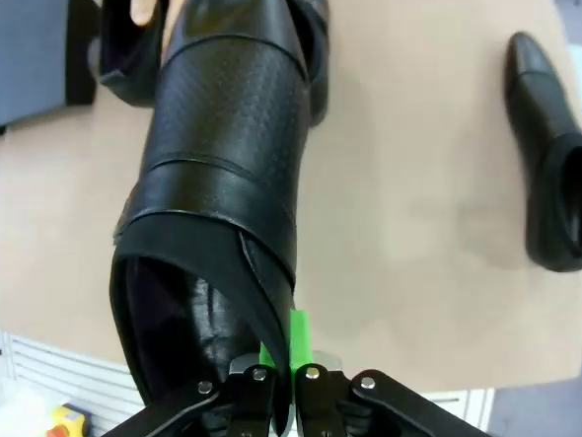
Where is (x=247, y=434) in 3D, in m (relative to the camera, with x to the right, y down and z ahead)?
(-0.011, 0.058, 0.083)

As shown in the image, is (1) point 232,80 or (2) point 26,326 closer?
(1) point 232,80

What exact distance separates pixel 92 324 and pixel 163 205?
1.378 ft

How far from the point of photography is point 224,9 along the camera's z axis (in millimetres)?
159

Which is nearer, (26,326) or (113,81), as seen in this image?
(113,81)

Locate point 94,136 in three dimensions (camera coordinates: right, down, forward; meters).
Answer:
(-0.274, -0.117, 0.441)

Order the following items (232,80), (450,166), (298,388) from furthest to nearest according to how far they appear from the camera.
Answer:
(450,166)
(232,80)
(298,388)

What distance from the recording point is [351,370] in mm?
368

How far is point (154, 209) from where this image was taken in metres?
0.115

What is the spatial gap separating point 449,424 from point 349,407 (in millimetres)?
31

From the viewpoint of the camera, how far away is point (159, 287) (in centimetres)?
14.2

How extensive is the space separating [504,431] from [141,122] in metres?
1.594

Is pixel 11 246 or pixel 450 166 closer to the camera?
pixel 450 166

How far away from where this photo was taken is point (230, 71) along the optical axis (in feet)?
0.477

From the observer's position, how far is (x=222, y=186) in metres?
0.121

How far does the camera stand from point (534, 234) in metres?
0.312

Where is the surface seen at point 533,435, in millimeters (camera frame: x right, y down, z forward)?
(1037, 898, 1055)

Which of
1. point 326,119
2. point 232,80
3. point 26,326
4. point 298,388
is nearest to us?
point 298,388

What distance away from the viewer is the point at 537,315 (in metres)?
0.332

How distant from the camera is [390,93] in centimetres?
37.4

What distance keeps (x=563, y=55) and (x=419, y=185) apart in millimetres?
286

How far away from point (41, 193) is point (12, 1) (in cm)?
33.5

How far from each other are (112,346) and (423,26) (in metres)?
0.573
